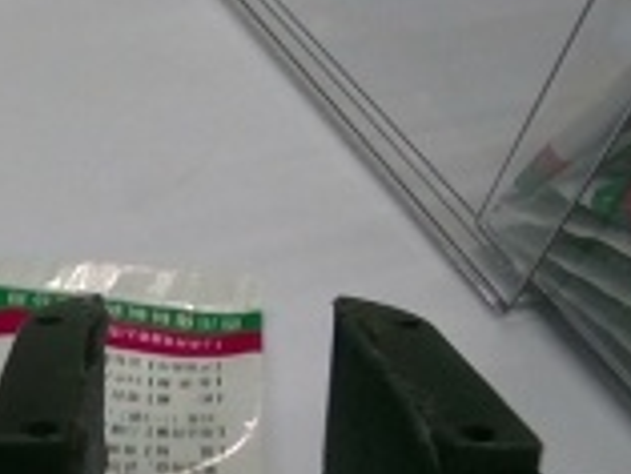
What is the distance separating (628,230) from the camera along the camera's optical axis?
0.653 ft

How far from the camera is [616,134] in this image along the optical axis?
184mm

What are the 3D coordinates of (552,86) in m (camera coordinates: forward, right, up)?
(0.191, 0.046, 0.029)

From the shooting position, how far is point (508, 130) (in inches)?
10.55

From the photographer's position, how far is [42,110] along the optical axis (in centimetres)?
23.1

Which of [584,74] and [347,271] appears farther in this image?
[347,271]

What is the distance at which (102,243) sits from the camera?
0.201 meters

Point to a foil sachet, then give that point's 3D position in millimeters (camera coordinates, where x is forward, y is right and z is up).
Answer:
(166,443), at (167, -29, -41)

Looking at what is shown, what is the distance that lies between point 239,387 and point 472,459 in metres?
0.111

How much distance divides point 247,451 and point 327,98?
121mm

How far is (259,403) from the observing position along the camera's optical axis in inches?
7.08

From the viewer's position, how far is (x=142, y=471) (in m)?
0.161

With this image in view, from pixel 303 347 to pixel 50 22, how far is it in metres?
0.135

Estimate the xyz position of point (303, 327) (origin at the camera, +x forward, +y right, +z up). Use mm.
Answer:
(199, -3, -20)

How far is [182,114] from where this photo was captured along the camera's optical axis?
0.243m

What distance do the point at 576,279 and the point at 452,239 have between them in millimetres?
30

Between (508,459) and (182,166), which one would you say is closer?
(508,459)

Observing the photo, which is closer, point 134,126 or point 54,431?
point 54,431
